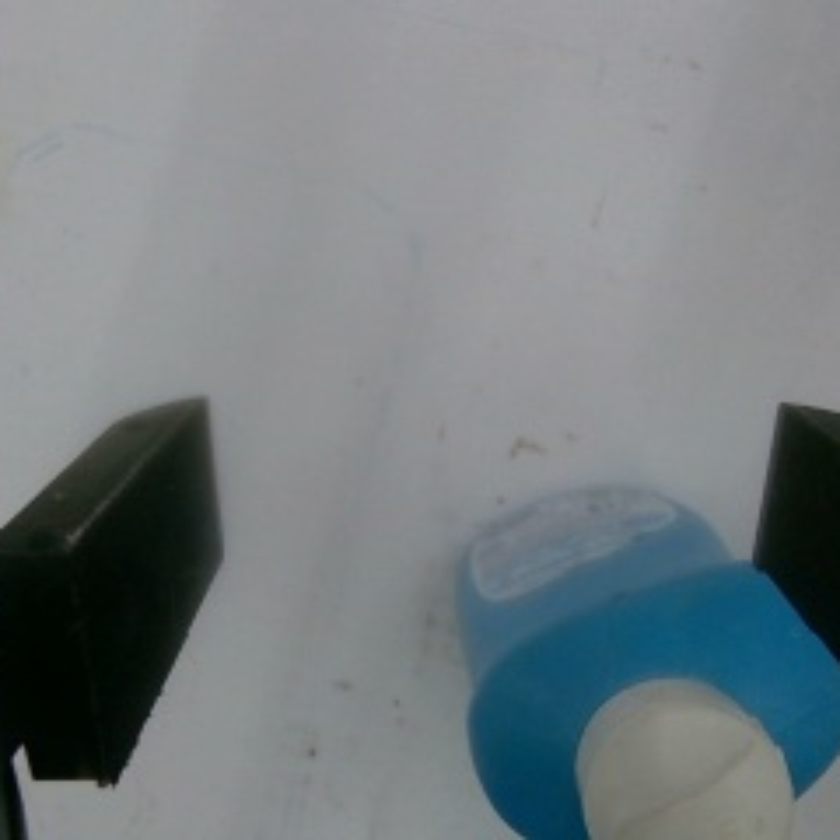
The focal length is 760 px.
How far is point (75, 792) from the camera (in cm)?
32.2
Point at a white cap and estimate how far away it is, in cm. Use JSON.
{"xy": [684, 775], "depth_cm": 11.4}
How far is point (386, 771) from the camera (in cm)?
31.2
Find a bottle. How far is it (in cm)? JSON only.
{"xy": [666, 701], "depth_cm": 12.4}
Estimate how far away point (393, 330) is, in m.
0.308
